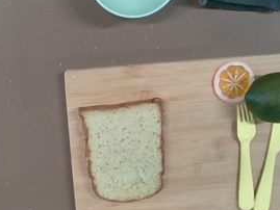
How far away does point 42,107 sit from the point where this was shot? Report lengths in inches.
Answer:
Around 22.3 in.
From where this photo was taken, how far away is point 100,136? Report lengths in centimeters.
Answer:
Around 55.5 cm.
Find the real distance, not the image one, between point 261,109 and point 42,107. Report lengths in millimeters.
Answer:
Around 295 mm.
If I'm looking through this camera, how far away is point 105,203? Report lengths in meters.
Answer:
Around 0.596 m.
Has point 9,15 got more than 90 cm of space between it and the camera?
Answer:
No.
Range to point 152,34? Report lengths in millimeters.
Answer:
Around 571 mm.
